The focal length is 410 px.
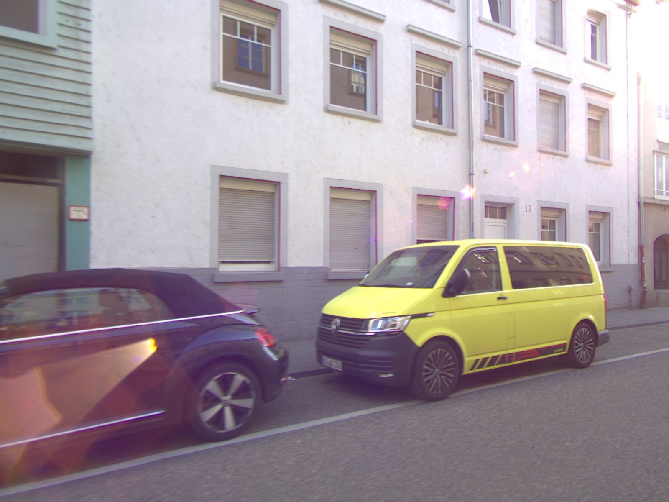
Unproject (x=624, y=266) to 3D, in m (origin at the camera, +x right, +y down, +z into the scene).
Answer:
(9.36, 0.49, 13.24)

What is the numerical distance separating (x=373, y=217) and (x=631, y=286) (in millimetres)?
10223

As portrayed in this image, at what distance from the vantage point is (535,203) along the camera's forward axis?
1123 cm

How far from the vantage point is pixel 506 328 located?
5354 mm

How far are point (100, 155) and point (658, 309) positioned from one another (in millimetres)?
15243

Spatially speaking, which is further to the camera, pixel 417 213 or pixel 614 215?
pixel 614 215

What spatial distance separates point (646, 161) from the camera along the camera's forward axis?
45.9ft

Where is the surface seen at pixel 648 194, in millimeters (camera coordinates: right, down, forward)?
(10772, -1864, 14051)

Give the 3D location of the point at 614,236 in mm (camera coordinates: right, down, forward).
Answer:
(8874, -456, 12998)

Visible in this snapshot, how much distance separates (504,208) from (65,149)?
9.76 metres

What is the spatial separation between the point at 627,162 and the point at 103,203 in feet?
49.3

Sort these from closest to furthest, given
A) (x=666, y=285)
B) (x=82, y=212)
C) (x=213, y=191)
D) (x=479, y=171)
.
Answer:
(x=82, y=212), (x=213, y=191), (x=479, y=171), (x=666, y=285)

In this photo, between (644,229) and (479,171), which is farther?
(644,229)

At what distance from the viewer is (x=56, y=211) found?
6215mm

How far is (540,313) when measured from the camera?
573 cm

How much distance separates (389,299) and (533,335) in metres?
2.37

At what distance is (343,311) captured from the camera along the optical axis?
16.4ft

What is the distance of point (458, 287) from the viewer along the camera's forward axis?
193 inches

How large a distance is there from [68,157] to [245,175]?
2.62 m

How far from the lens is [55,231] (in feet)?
20.4

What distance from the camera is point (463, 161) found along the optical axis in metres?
9.92

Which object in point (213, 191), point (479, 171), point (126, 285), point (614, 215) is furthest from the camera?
point (614, 215)

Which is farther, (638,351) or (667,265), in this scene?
(667,265)
